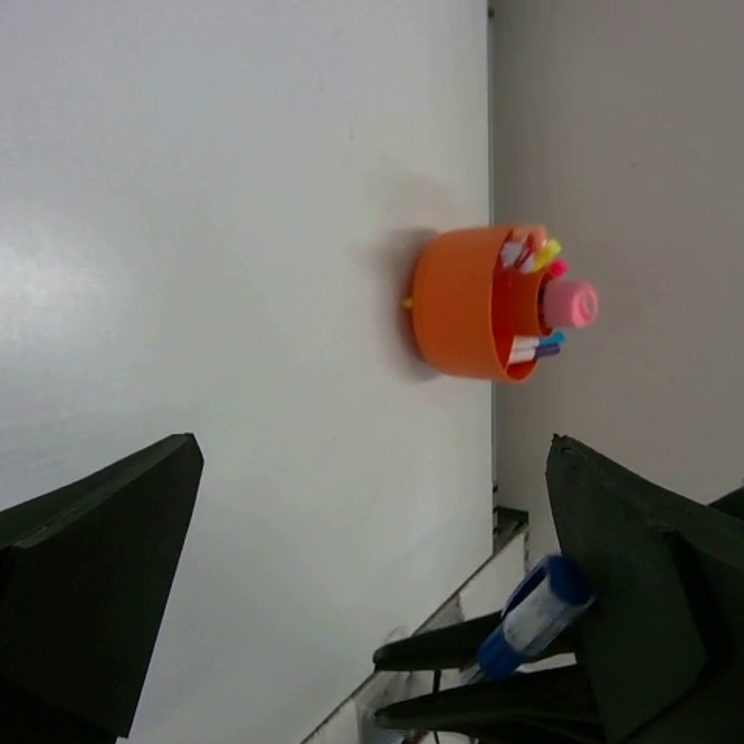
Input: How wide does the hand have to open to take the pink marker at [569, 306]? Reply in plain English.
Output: The pink marker at [569, 306]: about 2.0in.
